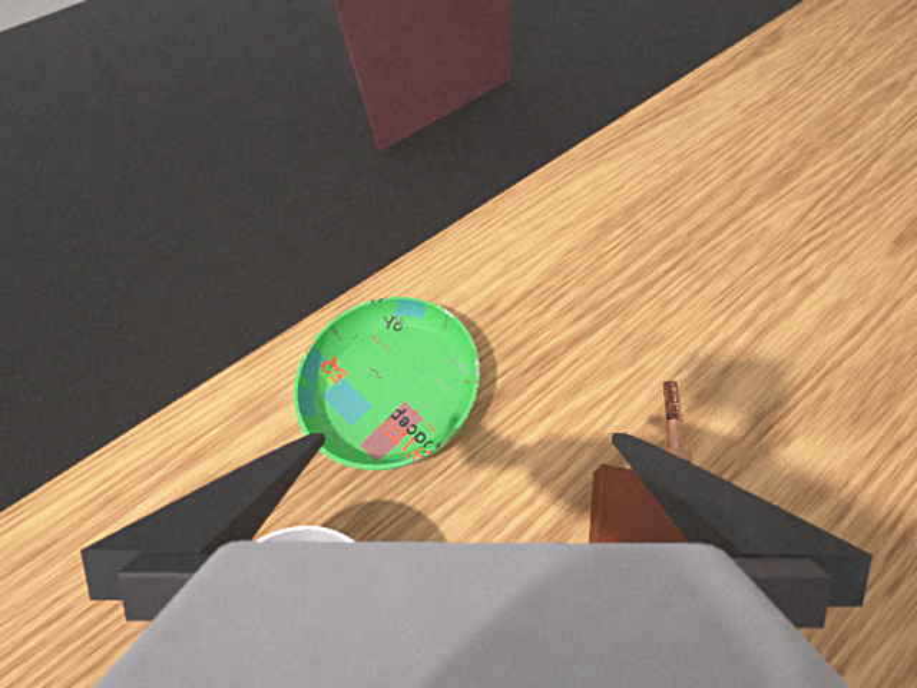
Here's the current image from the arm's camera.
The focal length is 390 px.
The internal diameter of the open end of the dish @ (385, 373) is 4 inches.
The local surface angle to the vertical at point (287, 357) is 90 deg.
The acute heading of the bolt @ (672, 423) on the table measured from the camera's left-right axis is 81 deg.
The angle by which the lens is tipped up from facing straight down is 30 deg.
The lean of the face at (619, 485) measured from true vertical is 90 deg.
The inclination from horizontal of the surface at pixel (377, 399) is 0 deg.
